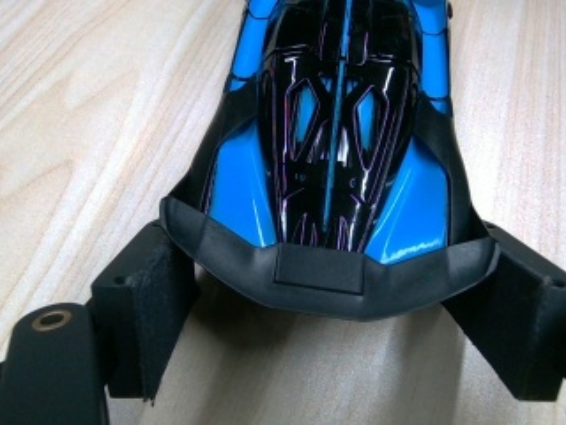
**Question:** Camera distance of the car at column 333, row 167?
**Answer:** The camera is 7.7 centimeters from the car at column 333, row 167.

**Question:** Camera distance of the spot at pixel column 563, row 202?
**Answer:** The camera is 11.7 centimeters from the spot at pixel column 563, row 202.

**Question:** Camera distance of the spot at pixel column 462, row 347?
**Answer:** The camera is 9.9 centimeters from the spot at pixel column 462, row 347.

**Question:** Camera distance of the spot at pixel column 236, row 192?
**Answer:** The camera is 7.8 centimeters from the spot at pixel column 236, row 192.

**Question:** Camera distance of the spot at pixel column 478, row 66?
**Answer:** The camera is 14.1 centimeters from the spot at pixel column 478, row 66.

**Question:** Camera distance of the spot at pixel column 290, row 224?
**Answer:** The camera is 7.5 centimeters from the spot at pixel column 290, row 224.

